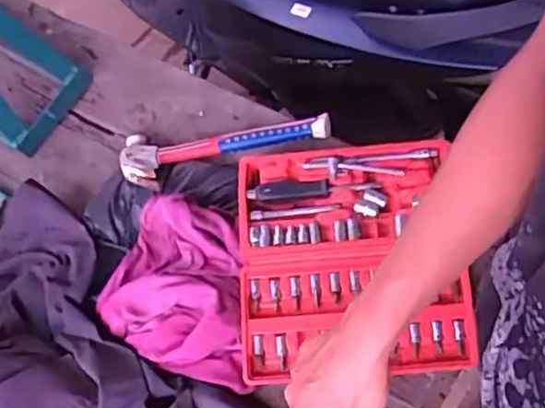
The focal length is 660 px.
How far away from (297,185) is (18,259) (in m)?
0.333

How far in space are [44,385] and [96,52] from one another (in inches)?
19.04

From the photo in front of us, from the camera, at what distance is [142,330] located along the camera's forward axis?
0.698m

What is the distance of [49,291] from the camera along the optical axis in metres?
0.766

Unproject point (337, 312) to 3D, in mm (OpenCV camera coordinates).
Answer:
(67, 114, 682)

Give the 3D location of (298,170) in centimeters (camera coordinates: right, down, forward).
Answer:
(3.0, -3.6, 75.5)

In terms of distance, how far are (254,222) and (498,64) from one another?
14.67 inches

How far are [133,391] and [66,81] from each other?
1.446 feet

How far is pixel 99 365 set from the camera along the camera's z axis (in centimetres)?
68.4

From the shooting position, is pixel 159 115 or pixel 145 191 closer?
pixel 145 191

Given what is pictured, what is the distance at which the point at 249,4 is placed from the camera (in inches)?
43.12

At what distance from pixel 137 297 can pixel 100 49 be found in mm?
411

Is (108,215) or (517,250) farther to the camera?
(108,215)

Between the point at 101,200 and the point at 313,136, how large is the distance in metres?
0.256

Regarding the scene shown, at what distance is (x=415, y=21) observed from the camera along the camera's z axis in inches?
33.96

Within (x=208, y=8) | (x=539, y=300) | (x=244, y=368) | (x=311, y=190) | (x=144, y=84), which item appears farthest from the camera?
(x=208, y=8)

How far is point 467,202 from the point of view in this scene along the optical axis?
1.471 ft

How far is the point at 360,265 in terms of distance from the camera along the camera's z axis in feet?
2.275

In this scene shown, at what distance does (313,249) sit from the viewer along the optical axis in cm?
70.3

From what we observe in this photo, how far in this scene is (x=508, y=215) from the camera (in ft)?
1.482

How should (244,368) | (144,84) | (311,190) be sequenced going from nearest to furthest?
(244,368), (311,190), (144,84)

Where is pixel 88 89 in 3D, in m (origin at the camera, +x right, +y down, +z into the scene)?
(-0.238, -0.147, 0.940)

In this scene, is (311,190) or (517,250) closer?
(517,250)
